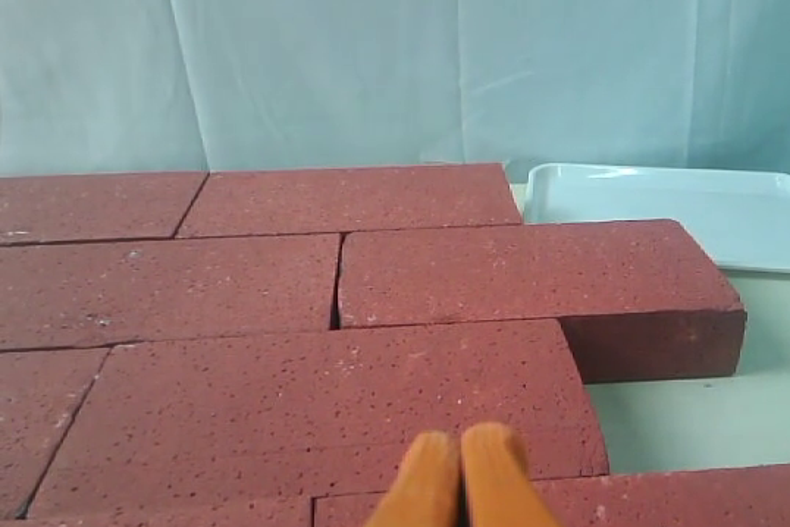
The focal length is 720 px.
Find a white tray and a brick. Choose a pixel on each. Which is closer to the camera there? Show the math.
White tray: pixel (758, 220), depth ≈ 62.7 cm
Brick: pixel (648, 309), depth ≈ 41.4 cm
Depths: 41.4 < 62.7
Closer to the camera: brick
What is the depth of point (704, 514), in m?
0.280
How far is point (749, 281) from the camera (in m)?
0.540
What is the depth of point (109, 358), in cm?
36.9
